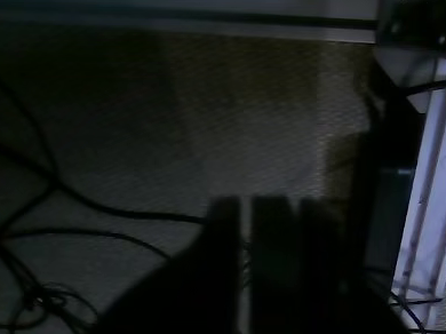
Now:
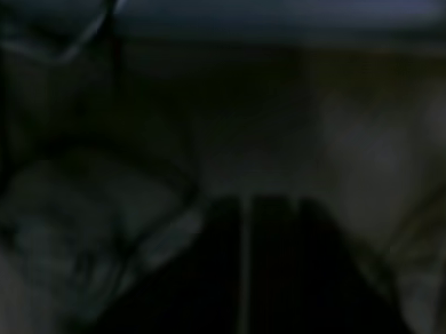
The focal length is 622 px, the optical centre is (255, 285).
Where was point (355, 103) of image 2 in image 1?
[211, 87]
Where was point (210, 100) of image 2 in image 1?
[60, 83]
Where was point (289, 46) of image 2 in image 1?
[137, 27]
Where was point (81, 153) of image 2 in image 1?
out of view
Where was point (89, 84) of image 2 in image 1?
out of view
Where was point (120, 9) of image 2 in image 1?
out of view
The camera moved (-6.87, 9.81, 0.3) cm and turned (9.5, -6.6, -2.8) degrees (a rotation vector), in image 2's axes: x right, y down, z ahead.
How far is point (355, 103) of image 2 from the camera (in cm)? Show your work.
In image 1: (211, 87)
Lens distortion: small
Corrected for the turn = (211, 87) rotated by (-9.5, 6.6, 2.8) degrees = (290, 196)
Parallax in y = 196 - 103 = 93 px
Pixels from centre = 196 - 285 = -89 px
Depth = (focal length * move down - pixels from centre * move ahead) / parallax = (622 * 9.81 - (-89) * 0.3) / 93 = (6101.82 - (-26.7)) / 93 = 6128.52 / 93 = 65.9 cm
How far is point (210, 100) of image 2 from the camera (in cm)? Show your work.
In image 1: (60, 83)
Lens distortion: small
Corrected for the turn = (60, 83) rotated by (-9.5, 6.6, 2.8) degrees = (149, 189)
Parallax in y = 189 - 100 = 89 px
Pixels from centre = 189 - 285 = -96 px
Depth = (focal length * move down - pixels from centre * move ahead) / parallax = (622 * 9.81 - (-96) * 0.3) / 89 = (6101.82 - (-28.8)) / 89 = 6130.62 / 89 = 68.9 cm
